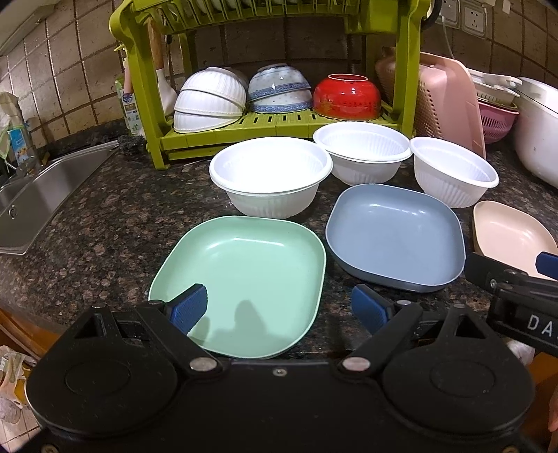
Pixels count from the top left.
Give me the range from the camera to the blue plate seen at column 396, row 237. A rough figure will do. 25 cm
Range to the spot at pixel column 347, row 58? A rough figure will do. 52 cm
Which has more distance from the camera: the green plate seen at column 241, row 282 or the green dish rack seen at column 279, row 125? the green dish rack
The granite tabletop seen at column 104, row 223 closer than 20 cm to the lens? no
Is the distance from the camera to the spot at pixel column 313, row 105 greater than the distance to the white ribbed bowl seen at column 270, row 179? yes
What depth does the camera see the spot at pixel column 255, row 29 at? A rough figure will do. 48 cm
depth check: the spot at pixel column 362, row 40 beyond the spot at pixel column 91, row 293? yes
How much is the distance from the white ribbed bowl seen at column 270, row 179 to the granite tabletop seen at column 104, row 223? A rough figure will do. 24 cm
